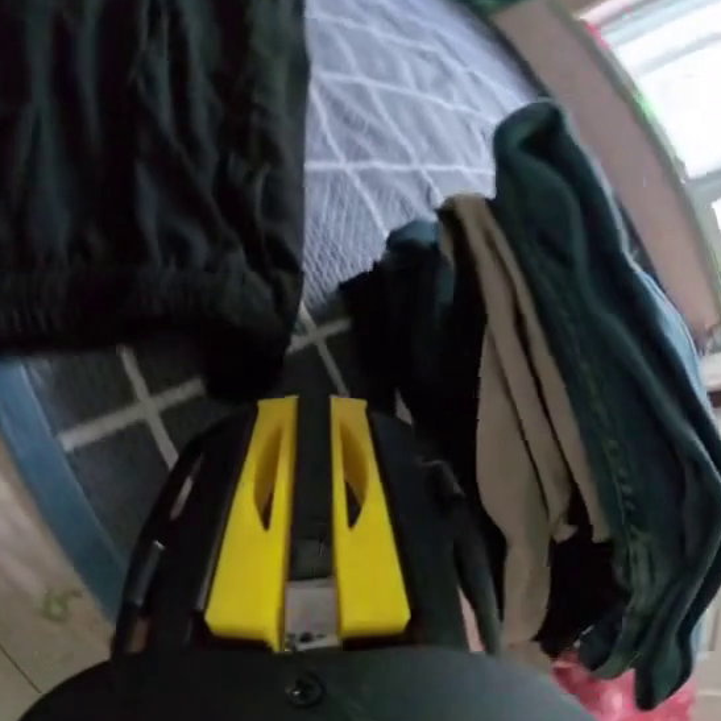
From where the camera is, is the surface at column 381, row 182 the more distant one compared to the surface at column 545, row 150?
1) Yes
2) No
1
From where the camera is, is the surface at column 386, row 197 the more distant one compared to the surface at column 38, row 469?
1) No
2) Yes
2
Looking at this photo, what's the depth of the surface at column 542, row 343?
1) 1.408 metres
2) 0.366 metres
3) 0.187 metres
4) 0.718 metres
3
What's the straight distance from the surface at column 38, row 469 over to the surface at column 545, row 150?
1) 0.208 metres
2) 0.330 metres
2
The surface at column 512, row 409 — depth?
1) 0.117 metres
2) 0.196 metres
2
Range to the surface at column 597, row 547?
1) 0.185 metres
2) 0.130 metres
1
